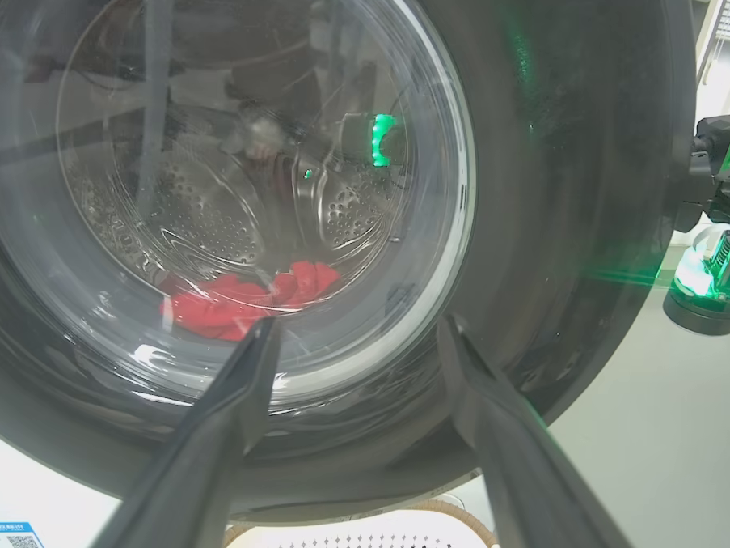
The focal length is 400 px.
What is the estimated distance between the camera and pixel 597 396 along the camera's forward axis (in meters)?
0.78

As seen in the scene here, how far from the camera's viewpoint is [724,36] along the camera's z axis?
116.2cm

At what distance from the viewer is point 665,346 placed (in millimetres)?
941

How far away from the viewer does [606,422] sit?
2.379 feet

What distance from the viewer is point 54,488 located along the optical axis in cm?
35.2

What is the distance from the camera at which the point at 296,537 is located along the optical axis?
409 millimetres

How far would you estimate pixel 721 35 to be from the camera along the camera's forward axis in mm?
1160

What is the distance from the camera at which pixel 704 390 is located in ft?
2.67
